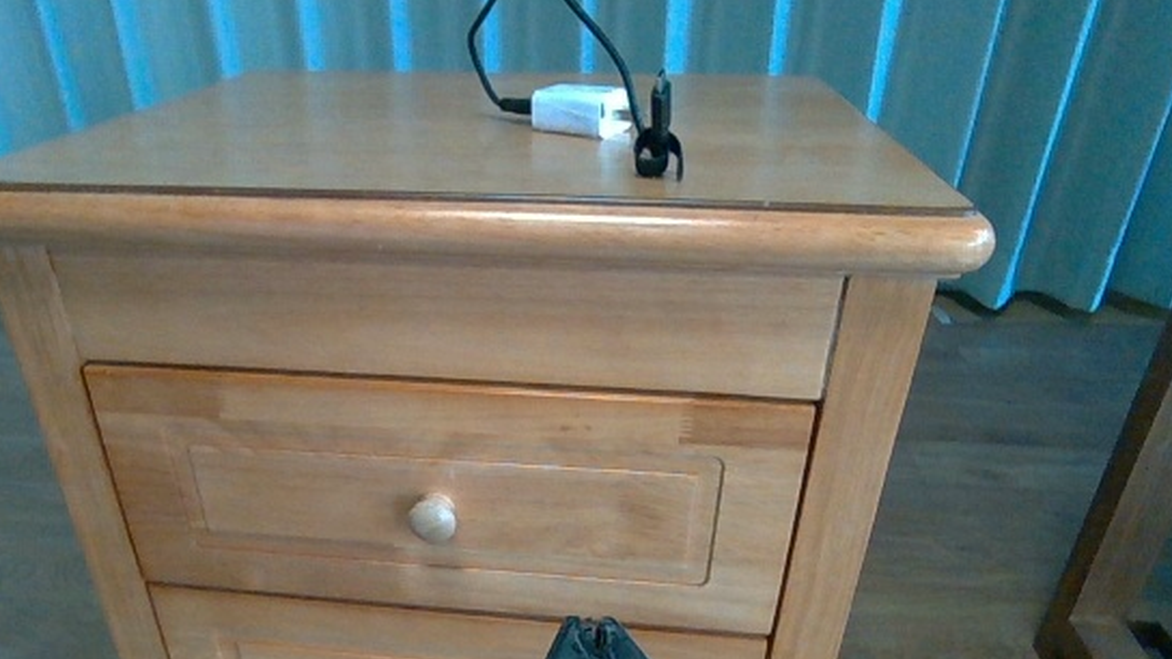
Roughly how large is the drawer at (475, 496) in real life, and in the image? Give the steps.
Real span: about 36.9 cm
Opposite edges: (112, 469), (791, 520)
Span in pixels = sqrt((791 - 112)^2 + (520 - 469)^2) = 681 px
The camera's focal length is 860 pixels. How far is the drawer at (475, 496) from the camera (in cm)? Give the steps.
Depth = focal length * real span / span in pixels = 860 * 36.9 / 681 = 46.6 cm
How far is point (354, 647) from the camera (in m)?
0.532
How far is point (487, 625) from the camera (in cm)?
50.5
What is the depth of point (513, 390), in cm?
41.9
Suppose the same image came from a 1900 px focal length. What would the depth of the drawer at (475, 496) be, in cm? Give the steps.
Depth = focal length * real span / span in pixels = 1900 * 36.9 / 681 = 103.0 cm
